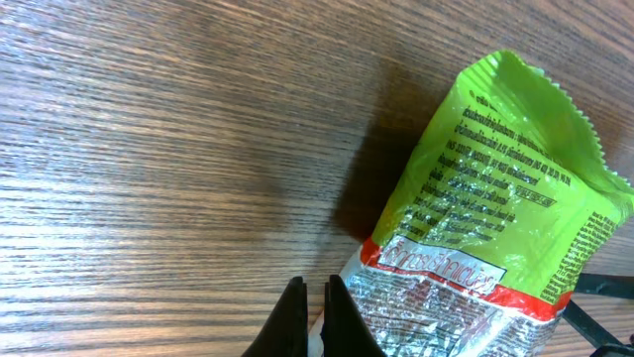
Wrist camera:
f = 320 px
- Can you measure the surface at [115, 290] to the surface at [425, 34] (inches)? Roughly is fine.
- 5 inches
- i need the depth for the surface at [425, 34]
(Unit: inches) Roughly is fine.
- 4 inches
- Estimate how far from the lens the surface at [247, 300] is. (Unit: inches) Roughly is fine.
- 4 inches
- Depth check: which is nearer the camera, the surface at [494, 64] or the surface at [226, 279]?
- The surface at [494, 64]
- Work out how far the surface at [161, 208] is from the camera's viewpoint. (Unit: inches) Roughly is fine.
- 4 inches
